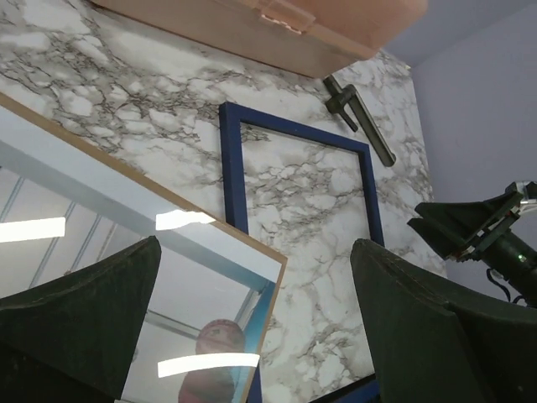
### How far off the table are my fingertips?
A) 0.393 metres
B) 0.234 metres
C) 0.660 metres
B) 0.234 metres

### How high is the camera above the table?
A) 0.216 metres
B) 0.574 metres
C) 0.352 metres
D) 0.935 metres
C) 0.352 metres

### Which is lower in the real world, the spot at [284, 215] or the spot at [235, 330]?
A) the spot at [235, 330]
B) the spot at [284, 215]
B) the spot at [284, 215]

